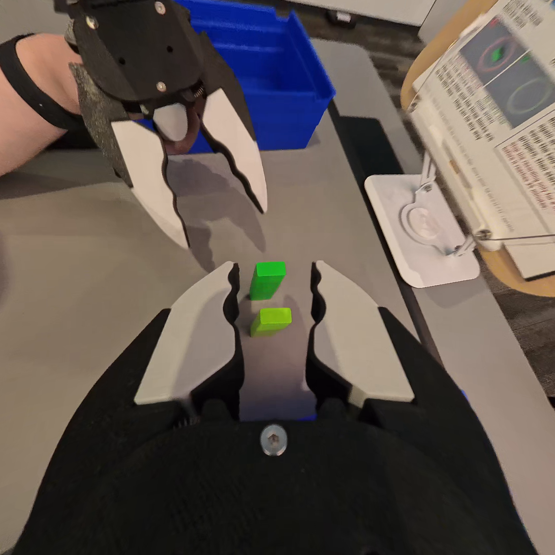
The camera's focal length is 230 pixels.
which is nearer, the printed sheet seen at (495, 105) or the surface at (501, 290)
the printed sheet seen at (495, 105)
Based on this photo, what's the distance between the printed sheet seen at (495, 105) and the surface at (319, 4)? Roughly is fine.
298 centimeters
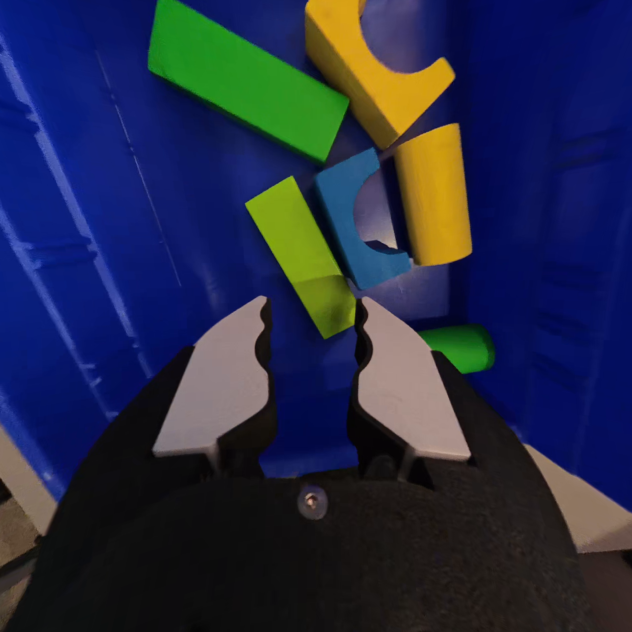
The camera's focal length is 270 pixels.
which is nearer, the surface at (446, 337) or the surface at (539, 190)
the surface at (539, 190)
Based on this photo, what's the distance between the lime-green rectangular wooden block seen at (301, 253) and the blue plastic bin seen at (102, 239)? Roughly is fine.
9 centimeters
